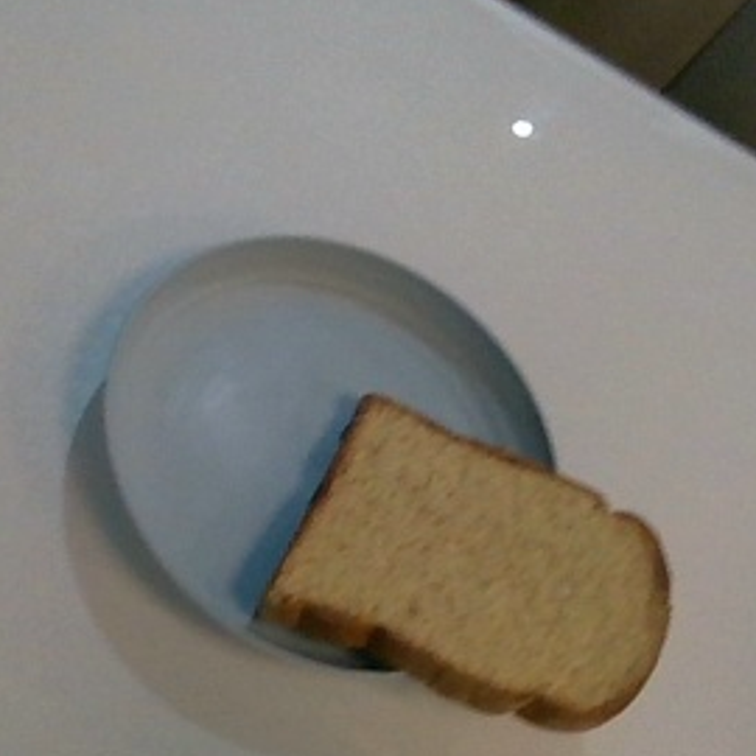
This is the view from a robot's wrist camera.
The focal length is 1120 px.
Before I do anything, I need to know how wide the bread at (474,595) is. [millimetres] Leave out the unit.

142

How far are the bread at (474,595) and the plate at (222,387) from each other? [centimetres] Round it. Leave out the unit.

13

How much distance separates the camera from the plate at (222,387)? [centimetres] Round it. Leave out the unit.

47

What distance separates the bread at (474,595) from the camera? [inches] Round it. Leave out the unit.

17

